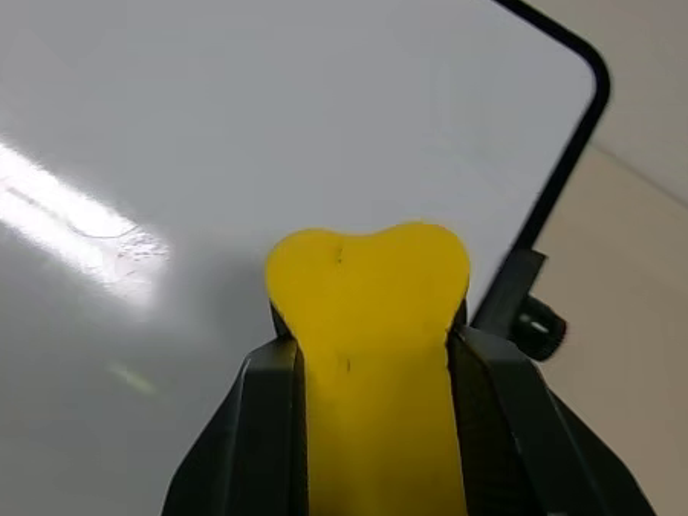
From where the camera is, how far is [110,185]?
141mm

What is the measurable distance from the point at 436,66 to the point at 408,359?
0.10 metres

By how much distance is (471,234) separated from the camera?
158 mm

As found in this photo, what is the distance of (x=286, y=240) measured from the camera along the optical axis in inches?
4.14

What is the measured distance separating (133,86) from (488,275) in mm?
101

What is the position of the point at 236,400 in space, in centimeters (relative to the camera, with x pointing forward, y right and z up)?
(7.7, -1.4, -1.9)

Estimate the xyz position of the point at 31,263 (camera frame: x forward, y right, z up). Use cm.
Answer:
(13.2, -7.0, -0.1)

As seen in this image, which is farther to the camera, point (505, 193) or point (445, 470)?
point (505, 193)

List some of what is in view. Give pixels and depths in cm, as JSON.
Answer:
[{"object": "eraser", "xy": [367, 313], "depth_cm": 9.8}, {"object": "small black knob", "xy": [538, 333], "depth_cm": 15.5}]

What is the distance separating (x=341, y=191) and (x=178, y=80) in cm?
5.0

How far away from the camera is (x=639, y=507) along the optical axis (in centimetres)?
6.4

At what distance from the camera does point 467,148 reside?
164 mm

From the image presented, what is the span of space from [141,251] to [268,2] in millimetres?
77

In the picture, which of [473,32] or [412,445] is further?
[473,32]

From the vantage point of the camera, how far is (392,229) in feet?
0.35

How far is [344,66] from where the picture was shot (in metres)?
0.16

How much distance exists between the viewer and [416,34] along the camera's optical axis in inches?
6.71

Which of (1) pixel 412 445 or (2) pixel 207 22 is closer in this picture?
(1) pixel 412 445
